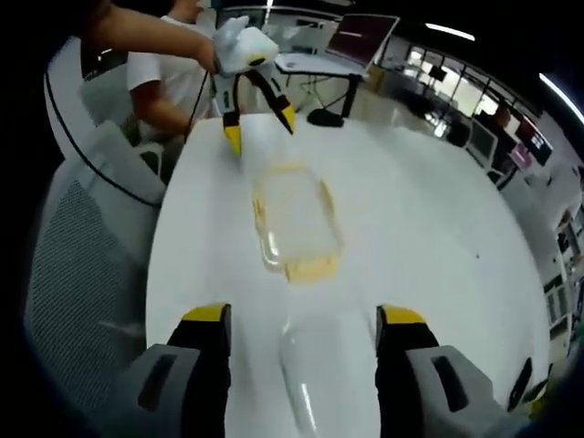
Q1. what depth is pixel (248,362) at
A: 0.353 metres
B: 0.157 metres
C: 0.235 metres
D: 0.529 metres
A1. B: 0.157 metres

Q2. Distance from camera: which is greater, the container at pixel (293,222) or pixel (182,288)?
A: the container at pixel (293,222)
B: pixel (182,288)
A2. A: the container at pixel (293,222)

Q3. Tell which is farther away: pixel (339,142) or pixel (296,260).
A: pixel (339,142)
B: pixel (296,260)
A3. A: pixel (339,142)

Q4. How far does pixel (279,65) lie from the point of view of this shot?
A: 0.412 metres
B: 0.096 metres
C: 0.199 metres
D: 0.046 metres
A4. A: 0.412 metres

